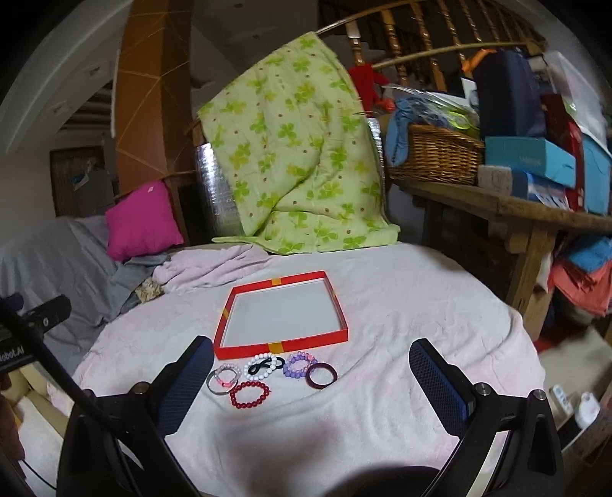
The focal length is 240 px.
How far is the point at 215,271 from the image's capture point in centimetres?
79.7

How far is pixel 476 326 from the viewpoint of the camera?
397mm

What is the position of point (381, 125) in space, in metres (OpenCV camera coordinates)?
(0.322, -0.652, 0.881)

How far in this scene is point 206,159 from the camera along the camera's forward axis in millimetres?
1120

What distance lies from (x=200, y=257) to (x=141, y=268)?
0.278 meters

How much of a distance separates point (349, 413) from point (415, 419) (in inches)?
3.95

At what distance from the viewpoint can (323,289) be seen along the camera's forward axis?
61.6 centimetres

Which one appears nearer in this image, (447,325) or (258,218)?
(447,325)

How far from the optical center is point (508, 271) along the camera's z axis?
659mm

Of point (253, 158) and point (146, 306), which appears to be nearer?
point (146, 306)

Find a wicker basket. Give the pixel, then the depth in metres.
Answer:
[432, 153], 0.687 metres

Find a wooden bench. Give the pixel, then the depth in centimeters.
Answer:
(497, 202), 39.2 centimeters

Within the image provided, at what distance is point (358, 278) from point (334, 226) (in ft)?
1.396

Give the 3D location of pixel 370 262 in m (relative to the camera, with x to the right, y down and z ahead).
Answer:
(0.201, -0.024, 0.768)

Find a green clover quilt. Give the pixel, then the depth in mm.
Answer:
(290, 153), 1023 mm

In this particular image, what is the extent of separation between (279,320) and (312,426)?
271mm

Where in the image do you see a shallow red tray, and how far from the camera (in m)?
(282, 347), 0.423 m

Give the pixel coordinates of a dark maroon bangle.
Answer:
(321, 375)

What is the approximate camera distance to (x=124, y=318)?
61.5cm

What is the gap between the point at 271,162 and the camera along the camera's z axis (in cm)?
104.4

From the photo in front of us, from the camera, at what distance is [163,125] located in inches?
33.89

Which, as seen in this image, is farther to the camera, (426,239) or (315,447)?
(426,239)
